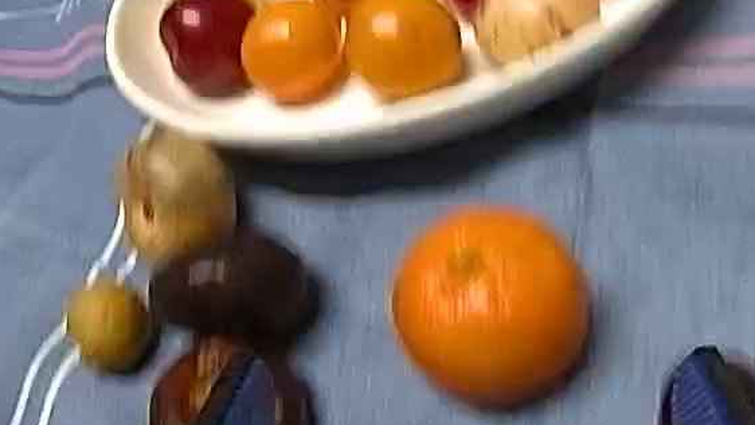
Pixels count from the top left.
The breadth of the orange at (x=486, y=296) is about five centimetres.
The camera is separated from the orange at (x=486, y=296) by eighteen centimetres.
